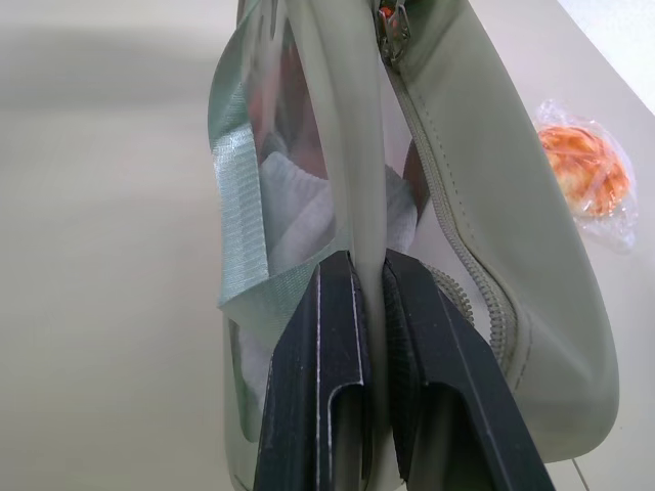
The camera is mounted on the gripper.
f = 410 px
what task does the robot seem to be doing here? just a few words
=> handling an open zippered bag
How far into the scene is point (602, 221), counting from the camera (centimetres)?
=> 37.8 cm
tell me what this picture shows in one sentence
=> a dark two-fingered gripper is pinching the edge of an open grey-green zippered bag on a pale surface, with cloth inside the bag and an orange-brown item in clear plastic wrap off to the right.
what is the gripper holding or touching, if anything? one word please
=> bag
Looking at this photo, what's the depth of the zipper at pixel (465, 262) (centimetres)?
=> 10.0 cm
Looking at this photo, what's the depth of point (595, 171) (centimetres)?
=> 36.1 cm
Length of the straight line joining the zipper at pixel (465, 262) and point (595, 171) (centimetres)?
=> 34.3 cm
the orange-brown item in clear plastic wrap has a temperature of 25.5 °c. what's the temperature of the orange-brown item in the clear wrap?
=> it's at 25.5 °c.
